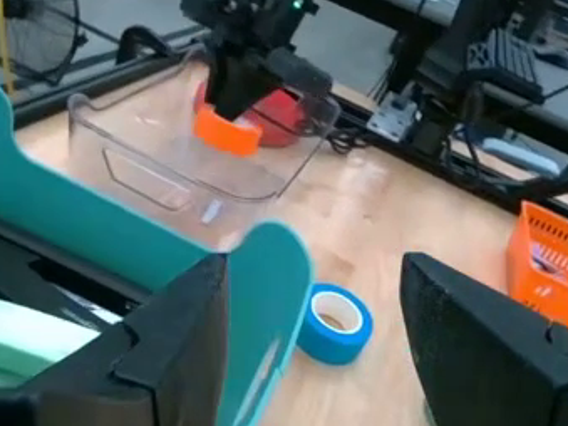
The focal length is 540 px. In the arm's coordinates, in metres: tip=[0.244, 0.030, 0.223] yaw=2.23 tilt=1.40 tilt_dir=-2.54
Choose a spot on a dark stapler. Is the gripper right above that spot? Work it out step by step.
Dark stapler: at (59, 264)
Spot straight below the gripper: below the picture
Gap right in the picture ≈ -0.086 m
Gap up in the picture ≈ 0.192 m
Picture right, in the arm's axes = (cos(yaw), sin(yaw)) = (cos(2.23), sin(2.23)) = (-0.612, 0.790)
Picture up, in the arm's axes = (-sin(yaw), cos(yaw)) = (-0.790, -0.612)
Move = gap right × picture right + gap up × picture up = -0.086 × (-0.612, 0.790) + 0.192 × (-0.790, -0.612) = (-0.099, -0.185) m
Target = tip + move = (0.244, 0.030) + (-0.099, -0.185) = (0.145, -0.155) m
Length of the move = √((-0.099)² + (-0.185)²) = 0.210 m
Lined up (within 0.02 m)? 0.210 ≥ 0.02, so no
